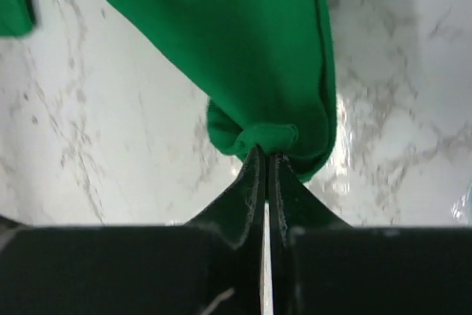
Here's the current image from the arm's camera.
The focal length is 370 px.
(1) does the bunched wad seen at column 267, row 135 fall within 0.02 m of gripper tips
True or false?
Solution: True
